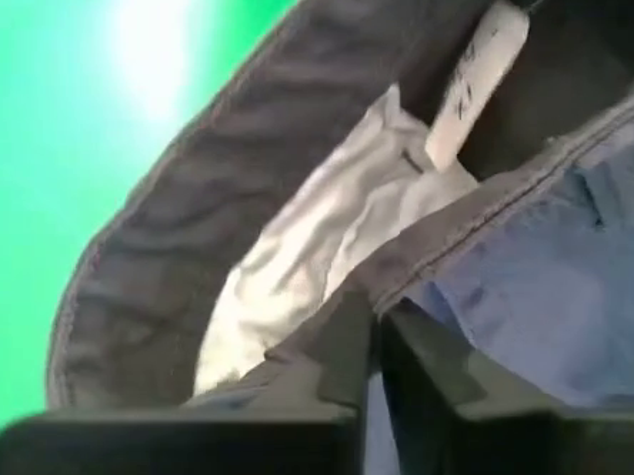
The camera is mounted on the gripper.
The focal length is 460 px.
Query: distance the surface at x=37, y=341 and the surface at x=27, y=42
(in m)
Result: That's roughly 0.166 m.
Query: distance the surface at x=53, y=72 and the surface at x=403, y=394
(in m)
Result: That's roughly 0.247 m.
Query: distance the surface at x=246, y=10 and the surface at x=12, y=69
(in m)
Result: That's roughly 0.155 m.
